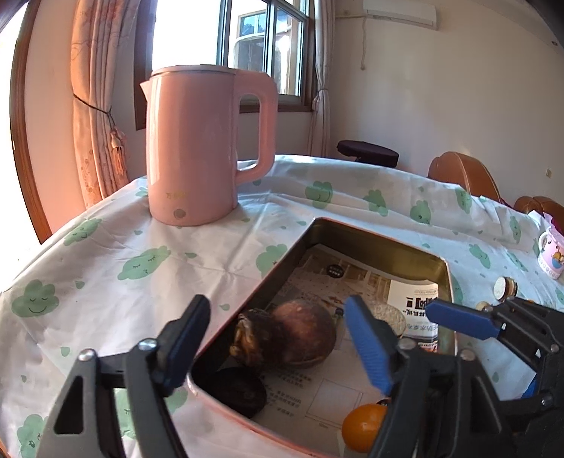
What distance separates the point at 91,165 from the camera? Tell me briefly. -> Depth: 56.4 centimetres.
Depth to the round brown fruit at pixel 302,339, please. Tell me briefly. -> About 12.1 centimetres.
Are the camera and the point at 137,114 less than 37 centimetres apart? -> No.
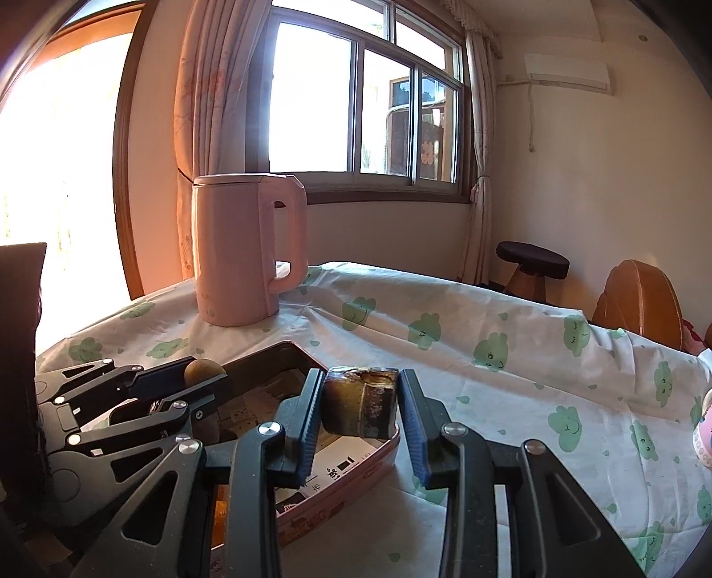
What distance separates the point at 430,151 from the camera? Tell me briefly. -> Depth: 171.0 centimetres.
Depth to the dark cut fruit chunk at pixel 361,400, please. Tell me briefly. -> About 10.3 centimetres.
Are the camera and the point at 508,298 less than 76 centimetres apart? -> Yes.
